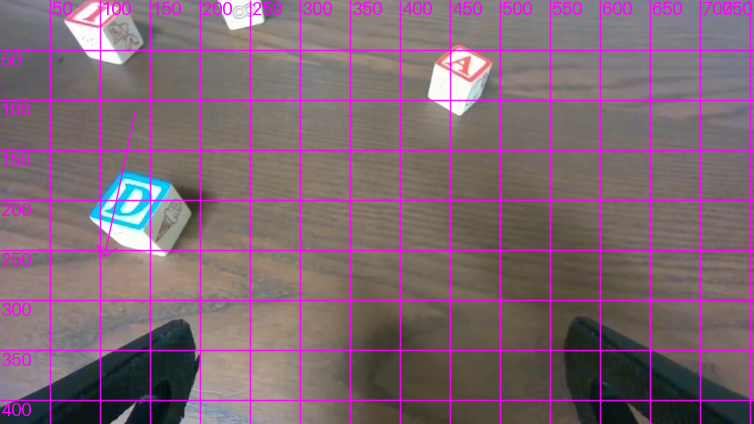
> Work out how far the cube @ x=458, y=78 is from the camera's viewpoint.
Approximately 0.254 m.
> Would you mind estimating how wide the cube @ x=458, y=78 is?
I'd put it at 0.039 m.
